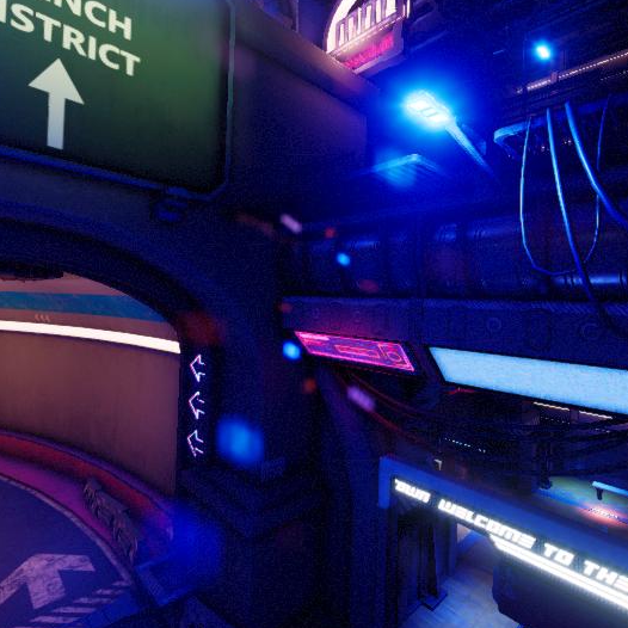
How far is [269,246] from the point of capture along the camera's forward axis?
11.8 meters

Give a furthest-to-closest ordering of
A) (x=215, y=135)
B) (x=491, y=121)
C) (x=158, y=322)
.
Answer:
(x=491, y=121) → (x=158, y=322) → (x=215, y=135)

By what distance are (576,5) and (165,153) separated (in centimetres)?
2013

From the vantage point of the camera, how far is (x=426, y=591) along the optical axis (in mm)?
13818

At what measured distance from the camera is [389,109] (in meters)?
23.1

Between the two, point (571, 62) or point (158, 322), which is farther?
point (571, 62)

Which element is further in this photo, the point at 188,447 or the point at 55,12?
the point at 188,447

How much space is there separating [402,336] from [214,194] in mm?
5843

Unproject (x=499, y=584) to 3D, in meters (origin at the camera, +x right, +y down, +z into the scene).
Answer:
(2.84, 4.11, 5.95)

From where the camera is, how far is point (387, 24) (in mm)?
12996

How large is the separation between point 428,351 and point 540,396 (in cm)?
233

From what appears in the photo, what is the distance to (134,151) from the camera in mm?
8396

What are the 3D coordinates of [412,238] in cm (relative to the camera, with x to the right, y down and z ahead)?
(223, -172, 849)

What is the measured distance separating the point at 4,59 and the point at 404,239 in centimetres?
855

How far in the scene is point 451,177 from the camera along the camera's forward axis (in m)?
6.64

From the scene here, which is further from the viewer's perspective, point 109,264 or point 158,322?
point 158,322

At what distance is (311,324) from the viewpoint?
1111cm

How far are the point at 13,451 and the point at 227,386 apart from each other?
20231 mm

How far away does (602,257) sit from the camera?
621cm

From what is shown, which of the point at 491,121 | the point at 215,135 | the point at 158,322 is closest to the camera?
the point at 215,135

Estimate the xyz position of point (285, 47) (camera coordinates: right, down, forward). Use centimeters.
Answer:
(-85, -820, 1140)

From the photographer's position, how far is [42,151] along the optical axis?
729 centimetres

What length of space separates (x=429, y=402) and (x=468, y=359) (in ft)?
22.9
